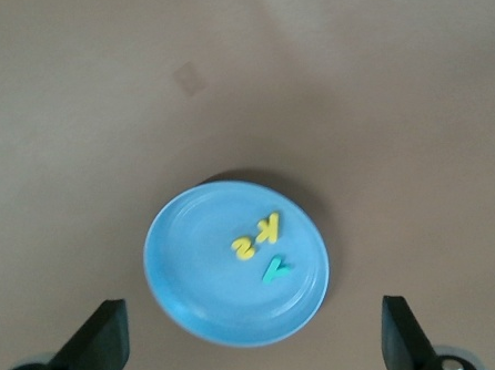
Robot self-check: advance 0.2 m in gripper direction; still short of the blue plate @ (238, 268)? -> Yes.
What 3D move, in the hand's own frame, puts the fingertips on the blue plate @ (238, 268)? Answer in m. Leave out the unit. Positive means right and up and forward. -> (-0.041, -0.103, 0.302)
